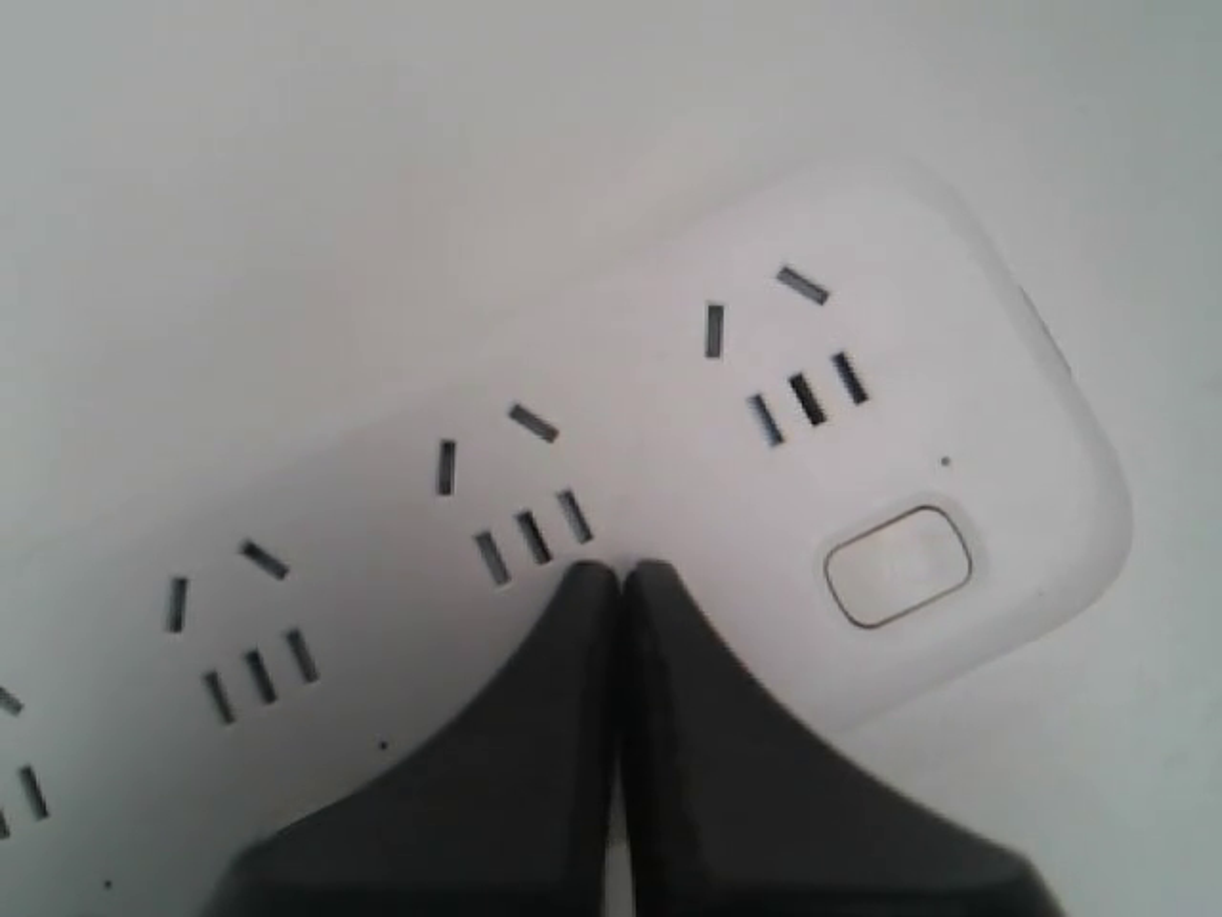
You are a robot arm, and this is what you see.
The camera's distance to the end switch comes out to 0.13m.
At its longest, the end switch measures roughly 0.02m.
